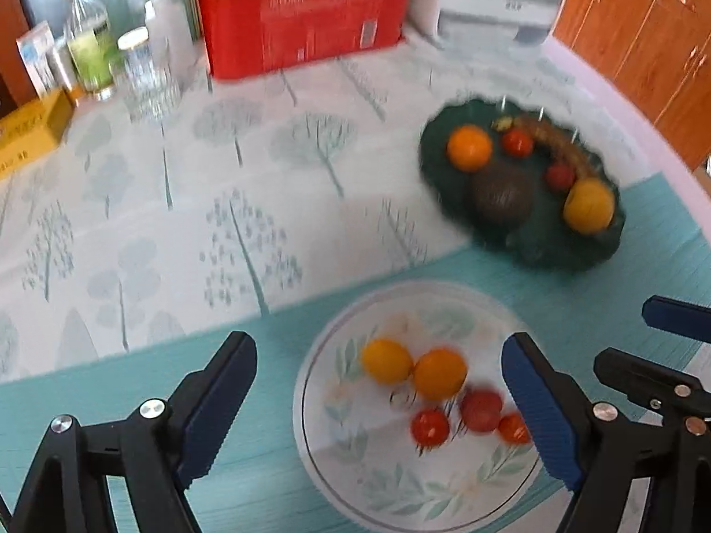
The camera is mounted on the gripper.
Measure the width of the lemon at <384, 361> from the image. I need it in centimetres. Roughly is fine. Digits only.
4
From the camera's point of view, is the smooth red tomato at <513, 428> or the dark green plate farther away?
dark green plate
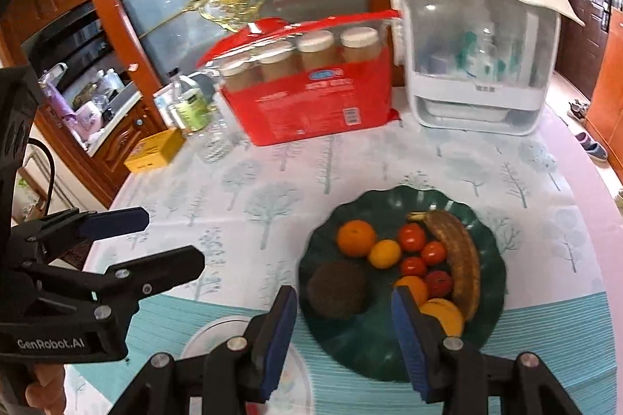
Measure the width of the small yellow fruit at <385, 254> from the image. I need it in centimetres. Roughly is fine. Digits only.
4
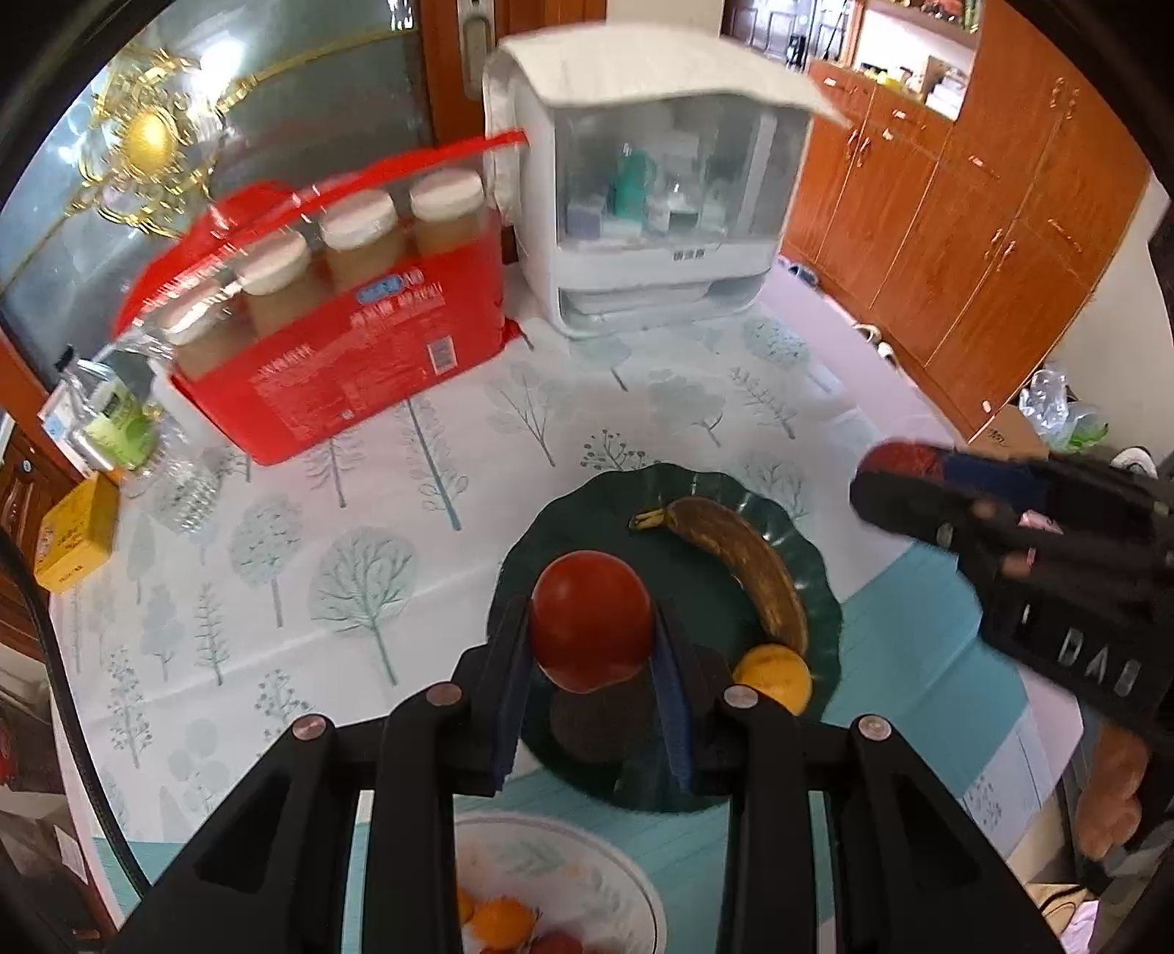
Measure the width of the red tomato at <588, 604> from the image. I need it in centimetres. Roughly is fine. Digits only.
3
